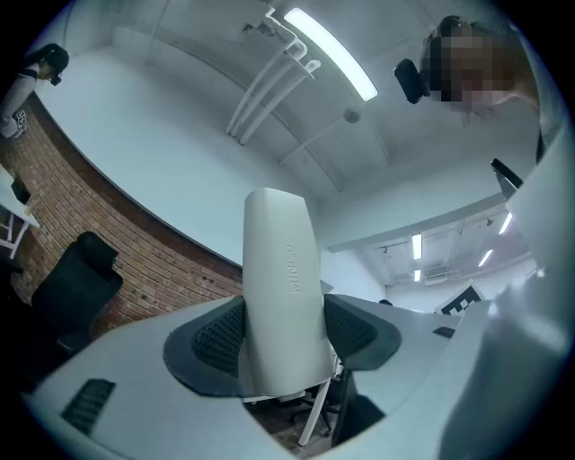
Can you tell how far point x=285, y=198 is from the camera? 0.11 meters.
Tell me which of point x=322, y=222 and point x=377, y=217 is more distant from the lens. Point x=322, y=222.
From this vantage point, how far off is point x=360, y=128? 1.48 meters.
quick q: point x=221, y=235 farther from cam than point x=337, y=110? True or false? False.
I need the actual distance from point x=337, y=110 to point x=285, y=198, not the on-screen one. 2.08 meters.
